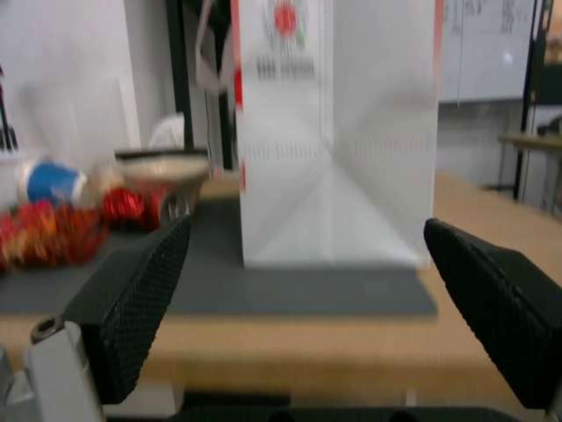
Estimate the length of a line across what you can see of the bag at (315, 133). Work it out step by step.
True size ≈ 18.2 cm
Edge pixels: (237, 133), (436, 133)
Size in pixels = 436 - 237 = 199 px
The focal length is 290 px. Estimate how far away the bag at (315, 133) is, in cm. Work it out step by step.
Depth = focal length · true size / size in pixels = 290 · 18.2 / 199 = 26.5 cm
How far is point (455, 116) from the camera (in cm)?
269.9
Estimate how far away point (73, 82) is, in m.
0.837
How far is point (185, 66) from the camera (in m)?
0.949
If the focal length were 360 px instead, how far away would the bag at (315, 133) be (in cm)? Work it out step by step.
Depth = focal length · true size / size in pixels = 360 · 18.2 / 199 = 32.9 cm
